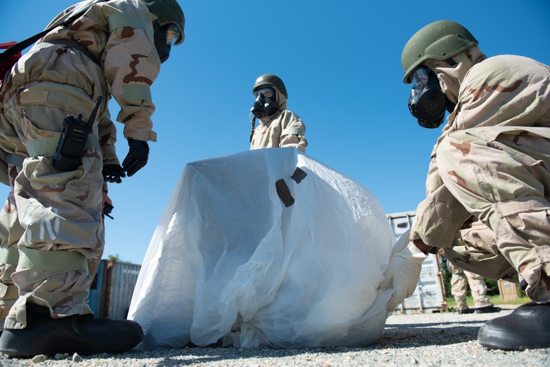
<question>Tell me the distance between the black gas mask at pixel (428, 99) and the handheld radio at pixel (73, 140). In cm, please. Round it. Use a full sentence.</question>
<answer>From the black gas mask at pixel (428, 99) to the handheld radio at pixel (73, 140) it is 133 centimeters.</answer>
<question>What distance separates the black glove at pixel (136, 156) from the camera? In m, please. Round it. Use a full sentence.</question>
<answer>In camera coordinates, the black glove at pixel (136, 156) has a depth of 1.81 meters.</answer>
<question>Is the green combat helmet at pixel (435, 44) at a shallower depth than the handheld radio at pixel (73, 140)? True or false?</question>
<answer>False.</answer>
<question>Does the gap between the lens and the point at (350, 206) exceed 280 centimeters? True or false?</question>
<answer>False.</answer>
